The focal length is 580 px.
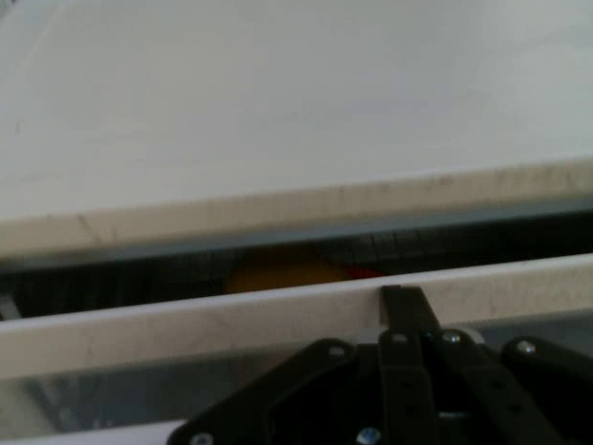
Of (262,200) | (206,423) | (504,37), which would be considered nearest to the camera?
(206,423)

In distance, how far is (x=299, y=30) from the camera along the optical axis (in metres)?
0.351

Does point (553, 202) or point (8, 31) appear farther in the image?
point (8, 31)

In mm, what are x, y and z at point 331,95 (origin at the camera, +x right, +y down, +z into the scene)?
(17, -62, 282)

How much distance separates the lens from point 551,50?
30.3cm

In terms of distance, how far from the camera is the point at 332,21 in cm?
35.7

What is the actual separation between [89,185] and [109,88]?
0.087 meters

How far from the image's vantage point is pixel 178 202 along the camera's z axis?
8.87 inches

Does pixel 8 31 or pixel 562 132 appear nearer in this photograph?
pixel 562 132

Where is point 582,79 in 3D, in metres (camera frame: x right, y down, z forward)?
(0.136, -0.068, 0.276)

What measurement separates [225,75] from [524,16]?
180 mm

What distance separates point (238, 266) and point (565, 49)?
0.859ft

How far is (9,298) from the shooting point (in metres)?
0.247

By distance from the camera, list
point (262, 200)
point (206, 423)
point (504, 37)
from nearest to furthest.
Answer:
point (206, 423) < point (262, 200) < point (504, 37)

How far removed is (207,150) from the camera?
0.823 ft

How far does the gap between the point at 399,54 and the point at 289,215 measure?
0.133 meters

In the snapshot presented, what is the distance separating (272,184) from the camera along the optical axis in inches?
9.02

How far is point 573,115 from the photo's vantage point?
25.2 centimetres

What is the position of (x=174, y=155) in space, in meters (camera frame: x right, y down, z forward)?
(-0.053, -0.029, 0.249)

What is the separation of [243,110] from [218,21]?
0.121 m

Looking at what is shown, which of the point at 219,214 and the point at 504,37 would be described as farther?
the point at 504,37

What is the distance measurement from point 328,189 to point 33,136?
0.141 meters

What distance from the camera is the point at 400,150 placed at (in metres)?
0.241
